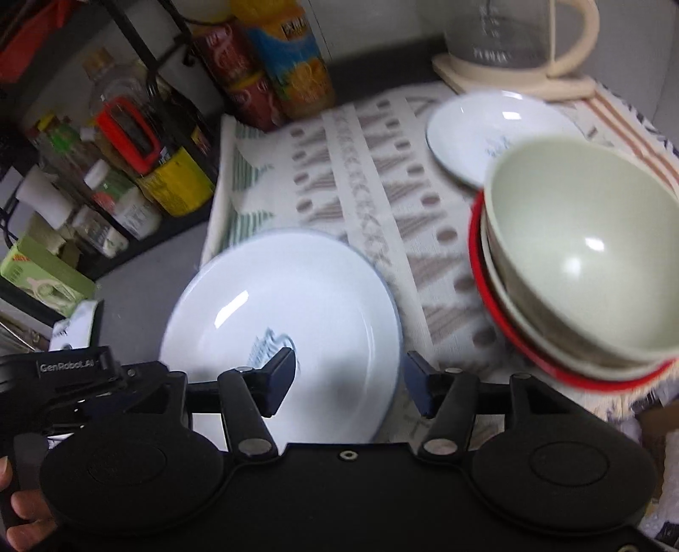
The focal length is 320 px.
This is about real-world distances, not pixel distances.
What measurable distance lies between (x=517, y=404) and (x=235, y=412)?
0.072 m

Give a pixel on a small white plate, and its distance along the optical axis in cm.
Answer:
(487,131), 30.2 cm

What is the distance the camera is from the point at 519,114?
0.289 m

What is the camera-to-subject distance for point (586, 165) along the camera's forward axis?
159mm

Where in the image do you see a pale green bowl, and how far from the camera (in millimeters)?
[594,254], 184 millimeters

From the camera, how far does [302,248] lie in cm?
24.2

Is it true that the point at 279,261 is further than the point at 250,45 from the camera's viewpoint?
No

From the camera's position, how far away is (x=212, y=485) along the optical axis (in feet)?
0.139

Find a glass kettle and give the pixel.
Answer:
[509, 38]

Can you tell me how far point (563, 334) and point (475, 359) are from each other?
0.109m

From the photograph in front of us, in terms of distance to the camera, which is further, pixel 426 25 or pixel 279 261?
pixel 426 25

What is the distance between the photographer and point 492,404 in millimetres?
84

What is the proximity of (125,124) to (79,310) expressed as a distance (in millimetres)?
298

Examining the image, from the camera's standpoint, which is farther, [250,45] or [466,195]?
[250,45]

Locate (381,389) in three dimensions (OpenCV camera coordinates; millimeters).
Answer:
(19, 64, 177)

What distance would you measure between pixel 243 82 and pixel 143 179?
18.8cm

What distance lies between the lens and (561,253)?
194mm

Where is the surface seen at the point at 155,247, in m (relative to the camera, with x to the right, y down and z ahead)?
(-0.272, -0.046, 0.386)

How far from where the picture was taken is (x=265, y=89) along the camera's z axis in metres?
0.378

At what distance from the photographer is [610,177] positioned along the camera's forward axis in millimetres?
152
